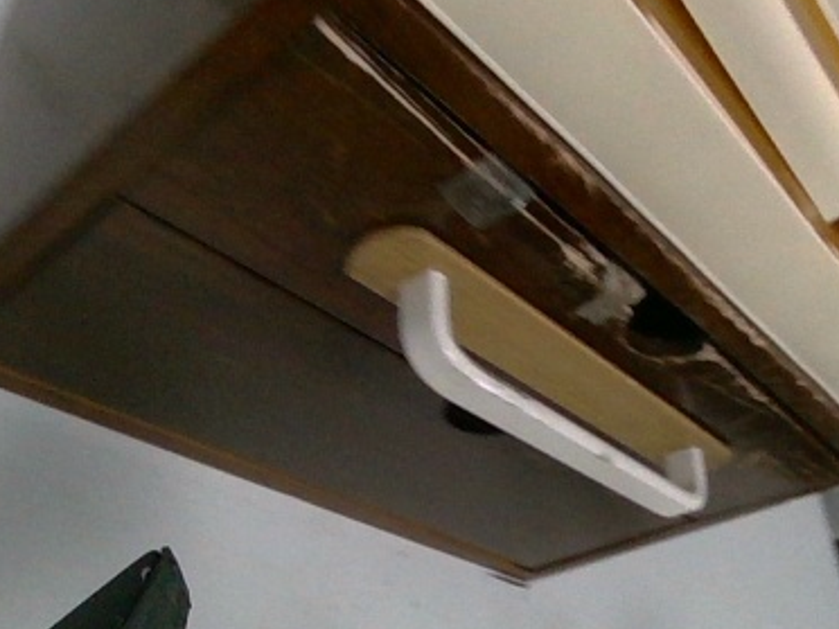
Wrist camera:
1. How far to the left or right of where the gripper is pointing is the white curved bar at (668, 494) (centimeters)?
7.1 cm to the right
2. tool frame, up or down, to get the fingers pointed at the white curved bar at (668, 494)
down
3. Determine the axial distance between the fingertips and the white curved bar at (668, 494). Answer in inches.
7.3 in
